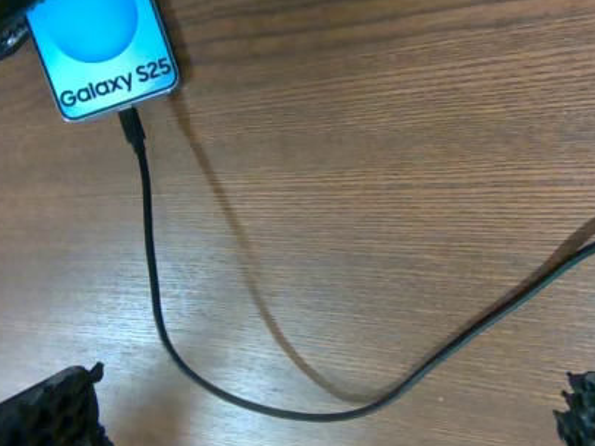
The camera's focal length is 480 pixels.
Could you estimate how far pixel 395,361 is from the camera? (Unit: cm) 25.2 centimeters
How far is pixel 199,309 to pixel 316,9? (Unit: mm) 192 millimeters
